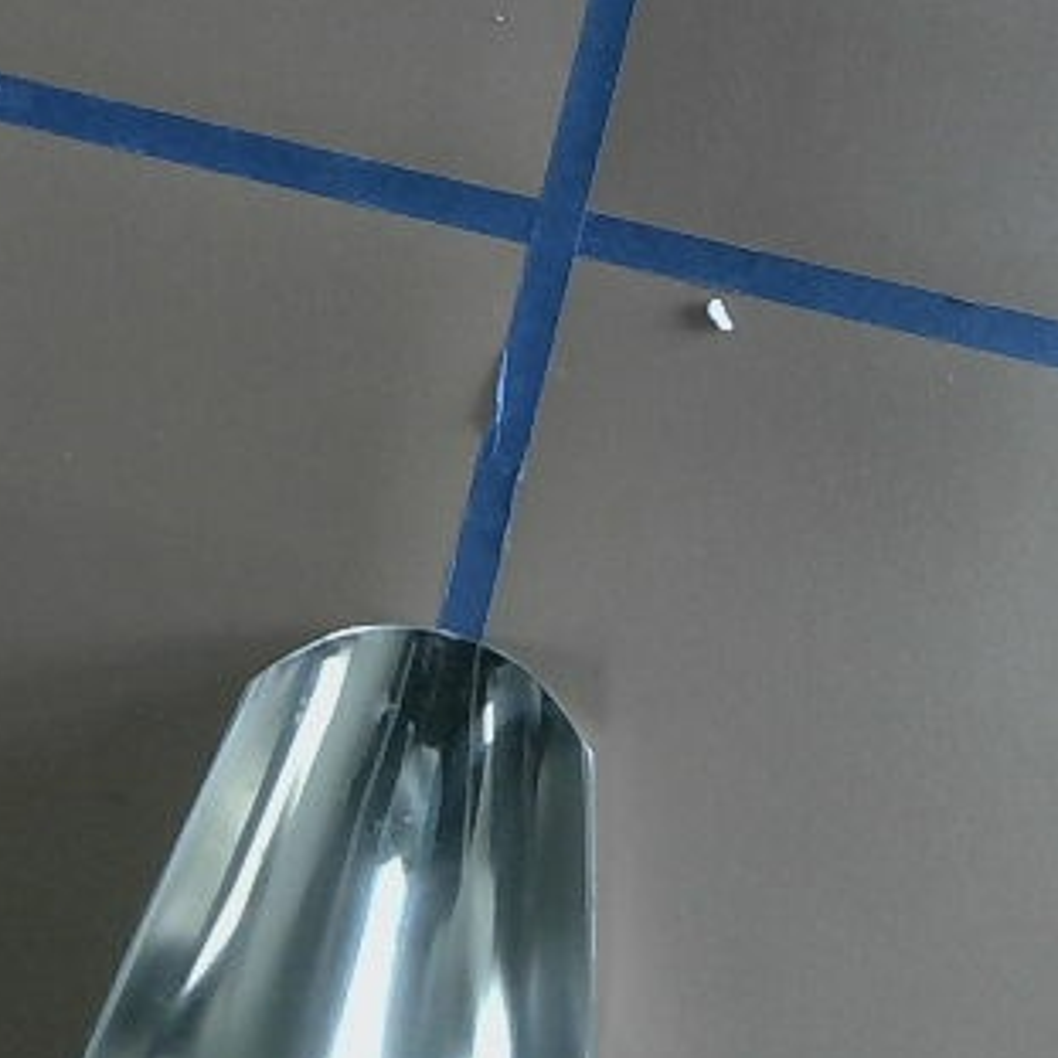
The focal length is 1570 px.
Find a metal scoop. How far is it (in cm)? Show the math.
Position in the image: (314, 1005)
Opposite edges: (154, 893), (590, 893)
Span in pixels = 590 - 154 = 436 px
Physical span: about 8.6 cm
Distance = focal length * physical span / span in pixels = 1570 * 8.6 / 436 = 31.0 cm
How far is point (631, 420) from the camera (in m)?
0.34
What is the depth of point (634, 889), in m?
0.33
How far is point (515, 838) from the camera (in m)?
0.32
